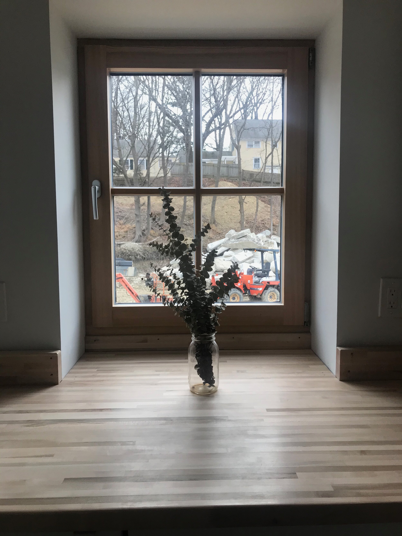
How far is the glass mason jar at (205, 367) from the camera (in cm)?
118.6
